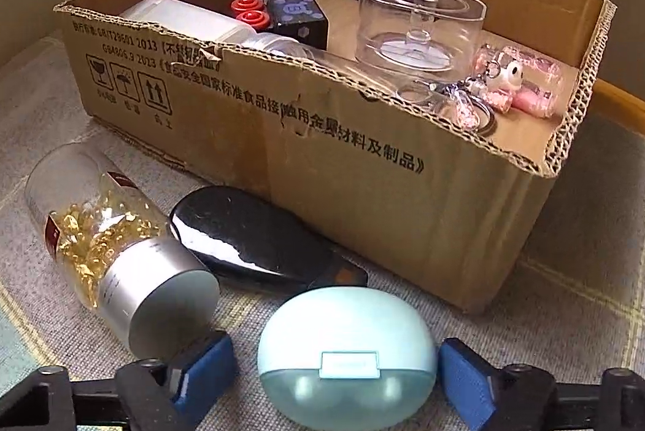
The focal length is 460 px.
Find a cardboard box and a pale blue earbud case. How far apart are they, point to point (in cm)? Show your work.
Cardboard box: at (353, 148), depth ≈ 14.4 cm
Pale blue earbud case: at (347, 357), depth ≈ 13.8 cm
Offset across the image ≈ 6.5 cm
Depth offset = 14.4 - 13.8 = 0.6 cm
Straight-line distance = sqrt(offset across the image^2 + depth offset^2) = sqrt(6.5^2 + 0.6^2) = 6.5 cm
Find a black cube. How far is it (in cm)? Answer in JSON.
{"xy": [297, 16], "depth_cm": 23.2}
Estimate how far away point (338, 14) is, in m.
0.310
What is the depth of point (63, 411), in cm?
6.8
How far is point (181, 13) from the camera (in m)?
0.214
